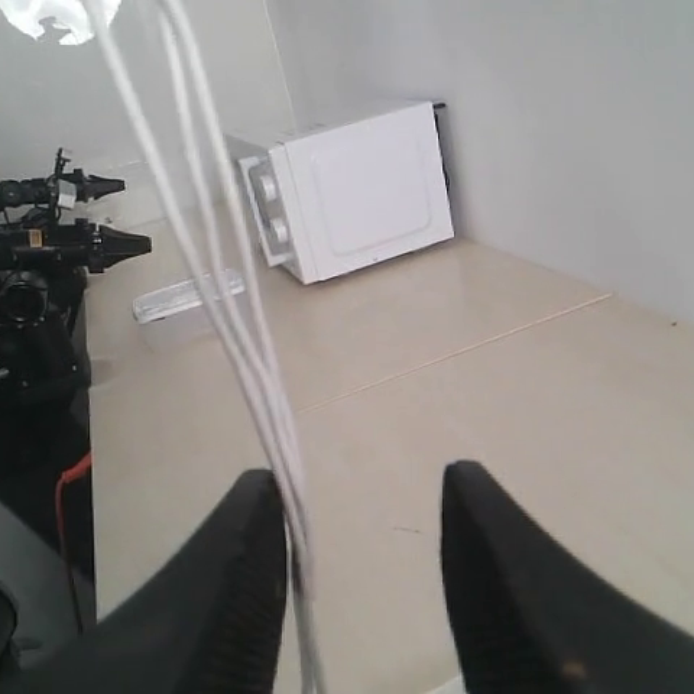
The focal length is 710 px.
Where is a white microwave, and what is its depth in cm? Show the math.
Pixel: (347, 194)
Endpoints: (250, 212), (445, 175)
Size in pixels = √((445 - 250)² + (212 - 175)²) = 198 px
Physical size ≈ 34.6 cm
Depth = focal length × physical size / size in pixels = 710 × 34.6 / 198 = 124.1 cm
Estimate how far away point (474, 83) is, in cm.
108.3
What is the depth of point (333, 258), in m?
1.200
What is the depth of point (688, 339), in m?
0.820
